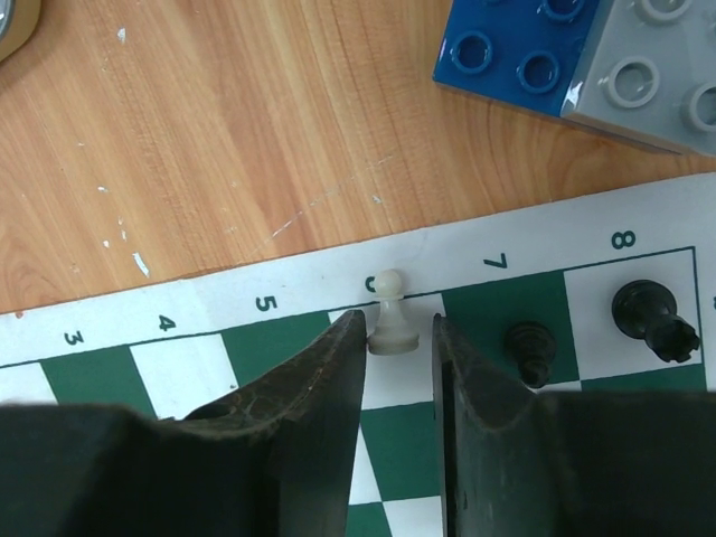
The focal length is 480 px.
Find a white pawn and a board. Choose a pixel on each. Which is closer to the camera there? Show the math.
White pawn: pixel (395, 338), depth ≈ 14.5 cm
Board: pixel (152, 347), depth ≈ 16.5 cm
Depths: 14.5 < 16.5
Closer to the camera: white pawn
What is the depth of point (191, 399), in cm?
16.8
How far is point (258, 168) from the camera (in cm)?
14.6
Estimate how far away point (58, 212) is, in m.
0.157
